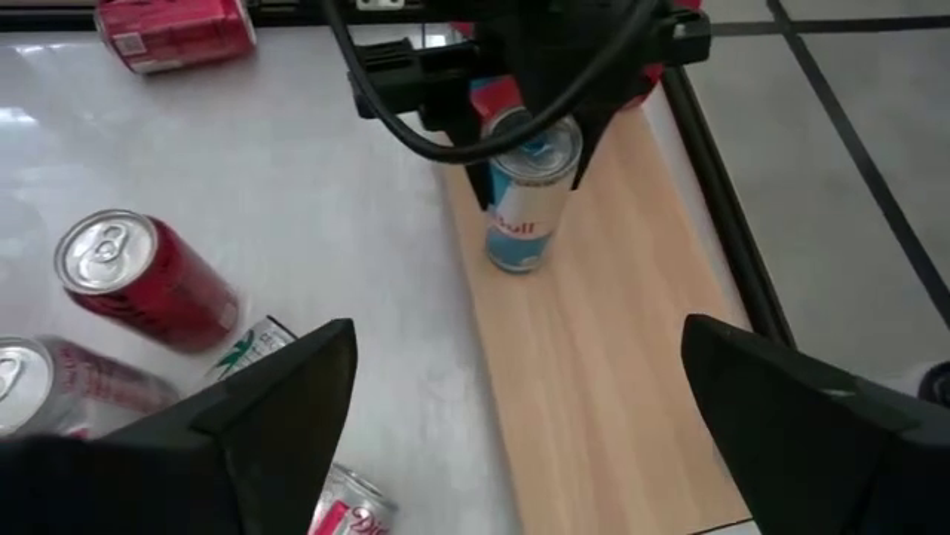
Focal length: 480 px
1. In image space from the wrist cam, does the gripper go up or down toward the small can seen at (536, 170)? Answer in a sentence.
Move the hand up.
2. is the red can seen at (137, 277) on the gripper's right side
Yes or no?
no
3. Which direction and how far sideways to align the fingertips with the small can seen at (536, 170)? Answer in a sentence.
I'd say 0.9 in right.
4. How far is it, along the gripper's heading, from the fingertips to the small can seen at (536, 170)? Tell me briefly.
6.6 in more.
5. After going 3 in forward, am I still short of the red can seen at (137, 277)? Yes or no?
yes
